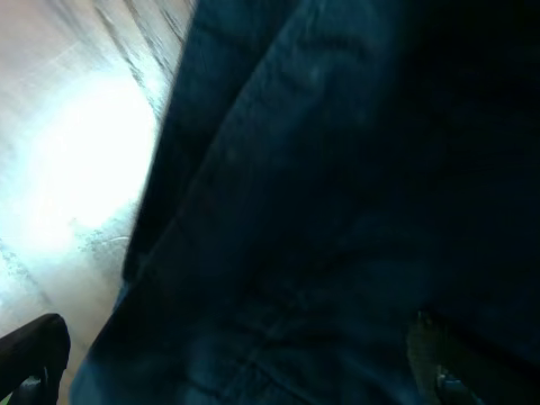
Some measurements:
- Depth estimate for the spot at 106,207, please. Report lengths in millimeters.
- 109 millimetres
- Which sits closer to the camera, the spot at 333,250 or the spot at 176,48, in this frame?
- the spot at 176,48
- From the viewpoint of this shot, is the spot at 104,248 under 200 millimetres away?
- yes
- Any idea how far the spot at 87,137 is from the spot at 106,207? Report lengths in millimeters.
- 22 millimetres
- does the spot at 87,137 sit closer to the lens than the spot at 390,371 does
- yes
- Compute the depth of the spot at 345,300 in camera coordinates. Report lengths in millimeters.
- 119 millimetres
